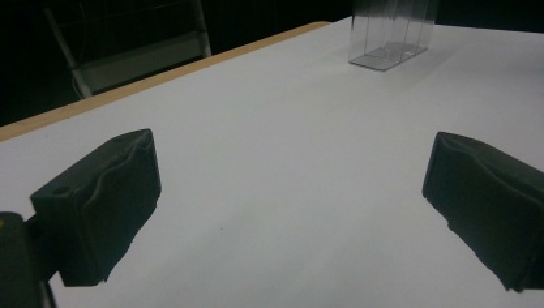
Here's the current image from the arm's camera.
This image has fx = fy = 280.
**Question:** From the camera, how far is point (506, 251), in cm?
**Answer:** 6.7 cm

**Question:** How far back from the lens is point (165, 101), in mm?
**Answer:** 354 mm

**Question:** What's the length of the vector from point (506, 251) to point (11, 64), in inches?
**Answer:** 82.3 in

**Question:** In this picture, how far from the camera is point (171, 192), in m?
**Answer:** 0.219 m

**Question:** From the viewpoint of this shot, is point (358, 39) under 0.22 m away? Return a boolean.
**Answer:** False

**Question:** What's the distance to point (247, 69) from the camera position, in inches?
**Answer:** 16.7 in

